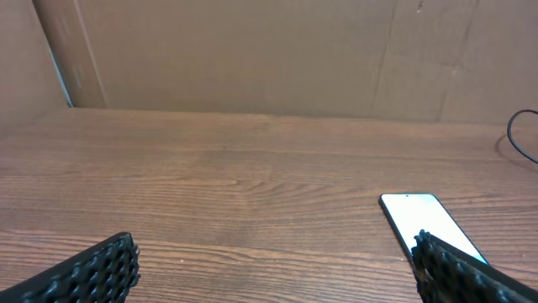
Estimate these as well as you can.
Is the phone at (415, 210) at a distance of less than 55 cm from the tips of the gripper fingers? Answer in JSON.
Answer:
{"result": true}
